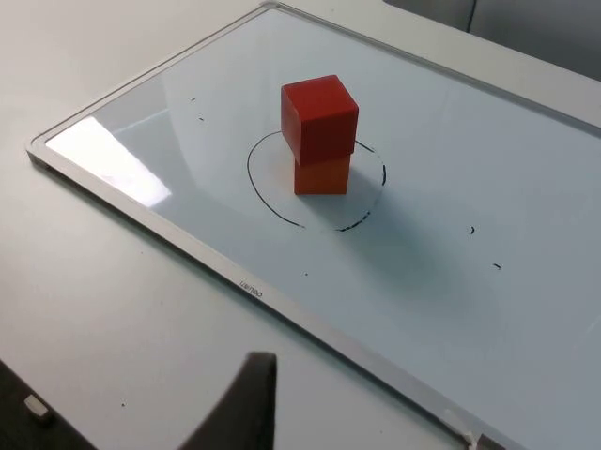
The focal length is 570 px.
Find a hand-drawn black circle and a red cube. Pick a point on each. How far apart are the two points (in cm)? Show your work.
Hand-drawn black circle: at (362, 217), depth ≈ 51.3 cm
Red cube: at (320, 112), depth ≈ 44.9 cm
Gap across the image ≈ 8.9 cm
Depth gap = 51.3 - 44.9 = 6.4 cm
Straight-line distance = sqrt(gap across the image^2 + depth gap^2) = sqrt(8.9^2 + 6.4^2) = 11.0 cm
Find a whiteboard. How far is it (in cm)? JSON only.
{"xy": [447, 276], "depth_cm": 47.5}
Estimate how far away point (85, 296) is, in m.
0.461
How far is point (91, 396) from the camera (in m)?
0.406
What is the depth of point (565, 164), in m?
0.574
